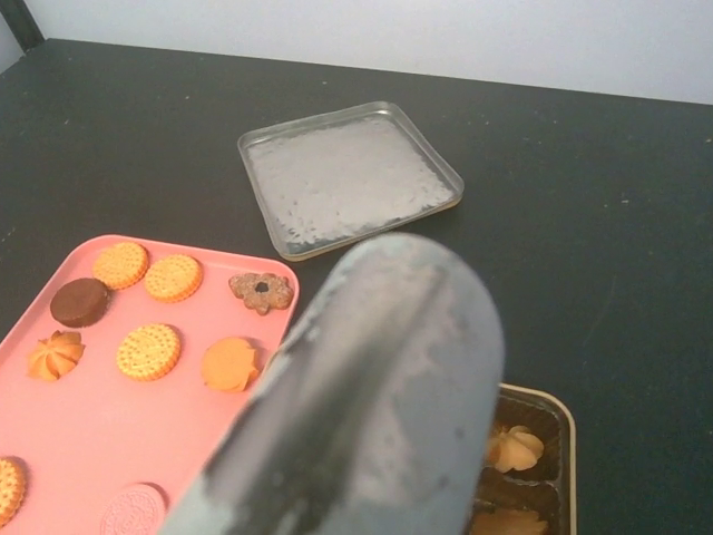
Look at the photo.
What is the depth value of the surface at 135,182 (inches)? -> ~19.7 in
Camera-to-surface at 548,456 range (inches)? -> ~10.9 in
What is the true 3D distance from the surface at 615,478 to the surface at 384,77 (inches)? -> ~19.5 in
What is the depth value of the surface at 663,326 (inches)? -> ~14.5 in
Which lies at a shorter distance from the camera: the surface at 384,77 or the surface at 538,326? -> the surface at 538,326
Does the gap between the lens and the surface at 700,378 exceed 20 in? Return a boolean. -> false
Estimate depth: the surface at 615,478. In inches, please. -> ~11.8 in
